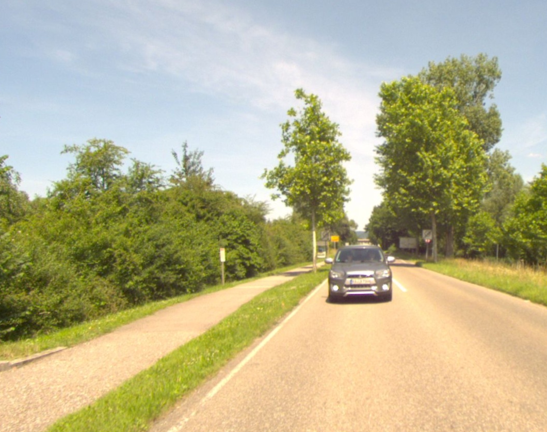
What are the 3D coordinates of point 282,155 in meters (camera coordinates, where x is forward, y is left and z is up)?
(27.60, -0.78, 3.46)

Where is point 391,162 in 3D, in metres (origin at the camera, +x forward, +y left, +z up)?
(35.02, -9.24, 4.09)

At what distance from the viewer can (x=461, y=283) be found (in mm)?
19614

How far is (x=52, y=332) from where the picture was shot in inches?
491

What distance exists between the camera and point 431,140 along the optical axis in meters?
33.8

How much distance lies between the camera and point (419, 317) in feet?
33.5

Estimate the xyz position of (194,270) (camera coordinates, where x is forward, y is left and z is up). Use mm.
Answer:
(20110, 2978, -2249)

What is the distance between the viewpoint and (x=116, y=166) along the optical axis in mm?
20554

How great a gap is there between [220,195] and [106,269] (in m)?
13.8

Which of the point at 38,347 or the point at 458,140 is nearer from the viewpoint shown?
the point at 38,347

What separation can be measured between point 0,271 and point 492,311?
11640 millimetres

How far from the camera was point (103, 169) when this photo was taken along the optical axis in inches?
744

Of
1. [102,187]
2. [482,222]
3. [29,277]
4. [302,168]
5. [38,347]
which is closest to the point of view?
[38,347]

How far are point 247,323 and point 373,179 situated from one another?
30467mm

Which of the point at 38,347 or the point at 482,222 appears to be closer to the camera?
the point at 38,347

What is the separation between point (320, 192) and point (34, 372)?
2127 centimetres

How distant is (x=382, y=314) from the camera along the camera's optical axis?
11.0 m

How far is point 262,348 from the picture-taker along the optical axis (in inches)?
318

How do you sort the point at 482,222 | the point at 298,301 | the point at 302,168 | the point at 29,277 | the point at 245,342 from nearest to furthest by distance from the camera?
the point at 245,342, the point at 29,277, the point at 298,301, the point at 302,168, the point at 482,222

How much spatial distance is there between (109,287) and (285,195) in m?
15.1

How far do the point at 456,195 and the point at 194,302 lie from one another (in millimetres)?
25594

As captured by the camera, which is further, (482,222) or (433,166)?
(482,222)

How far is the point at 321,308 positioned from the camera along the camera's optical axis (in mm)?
12700
